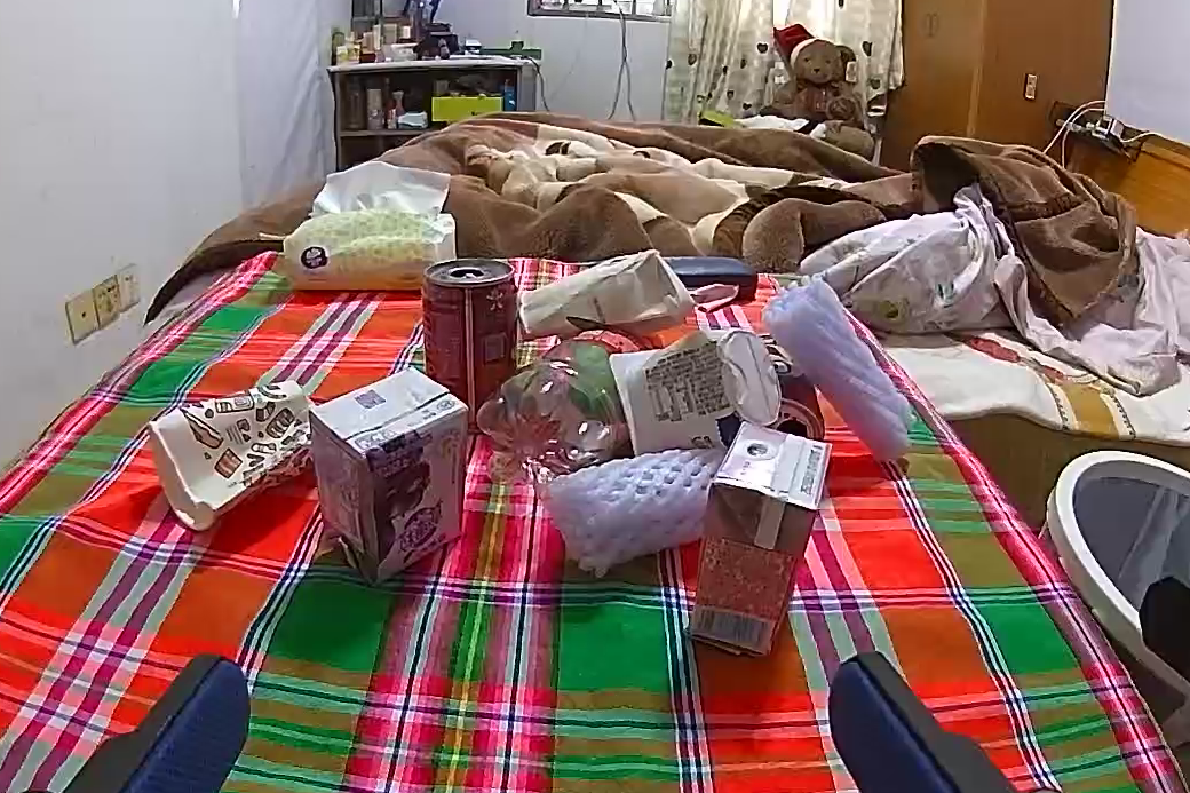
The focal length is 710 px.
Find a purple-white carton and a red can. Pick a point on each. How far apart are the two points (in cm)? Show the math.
Purple-white carton: at (390, 477), depth ≈ 25.3 cm
Red can: at (468, 326), depth ≈ 35.0 cm
Gap in the image plane ≈ 7.5 cm
Depth gap = 35.0 - 25.3 = 9.7 cm
Distance = √(gap in the image plane² + depth gap²) = √(7.5² + 9.7²) = 12.3 cm
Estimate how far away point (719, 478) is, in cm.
22.6
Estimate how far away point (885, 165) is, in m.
2.42
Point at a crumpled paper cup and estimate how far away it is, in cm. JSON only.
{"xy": [229, 449], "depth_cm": 32.0}
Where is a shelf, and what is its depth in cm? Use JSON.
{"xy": [426, 98], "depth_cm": 237.0}
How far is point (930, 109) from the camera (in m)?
2.00
